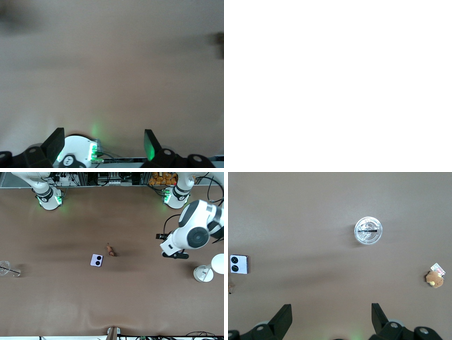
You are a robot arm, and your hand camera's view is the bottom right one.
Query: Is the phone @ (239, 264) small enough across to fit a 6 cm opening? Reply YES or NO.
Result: NO.
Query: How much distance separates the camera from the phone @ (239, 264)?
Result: 61.4 cm.
